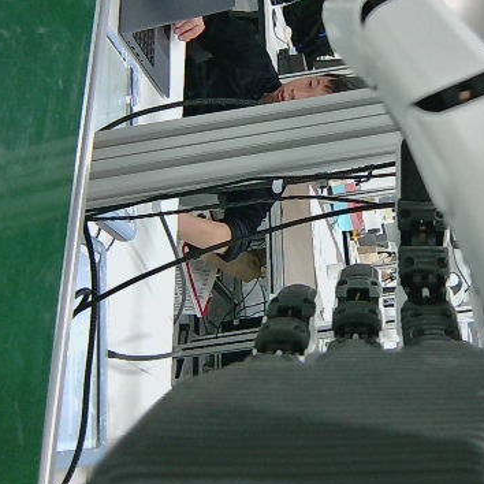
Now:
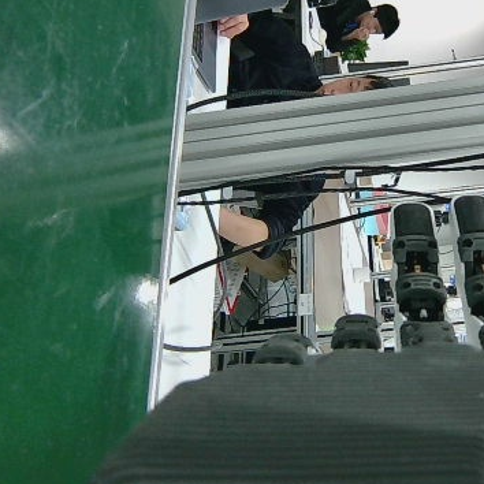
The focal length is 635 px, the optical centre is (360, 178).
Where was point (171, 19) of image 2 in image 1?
[77, 37]
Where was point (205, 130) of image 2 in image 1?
[134, 142]
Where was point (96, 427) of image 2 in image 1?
out of view
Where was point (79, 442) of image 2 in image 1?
out of view
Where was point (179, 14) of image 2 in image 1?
[87, 31]
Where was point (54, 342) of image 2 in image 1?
out of view
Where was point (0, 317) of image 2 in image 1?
out of view
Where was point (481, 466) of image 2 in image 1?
on the gripper
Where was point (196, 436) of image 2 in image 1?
on the gripper
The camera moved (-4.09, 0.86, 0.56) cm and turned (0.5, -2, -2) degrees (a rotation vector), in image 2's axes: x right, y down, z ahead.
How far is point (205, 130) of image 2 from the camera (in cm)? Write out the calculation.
Same point in image 1: (134, 142)
Lens distortion: small
With the camera's turn undone = (134, 142) rotated by (-0.5, 2, 2) degrees = (160, 141)
Shift in x = 160 - 205 = -45 px
Pixels from centre = 160 - 360 = -200 px
Depth = (focal length * move right - pixels from centre * move ahead) / shift = (635 * (-4.09) - (-200) * 0.56) / (-45) = (-2597.15 - (-112)) / (-45) = -2485.15 / (-45) = 55.2 cm
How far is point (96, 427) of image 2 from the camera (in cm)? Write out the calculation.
Same point in image 1: out of view, so can't triangulate
Estimated depth: about 24.6 cm
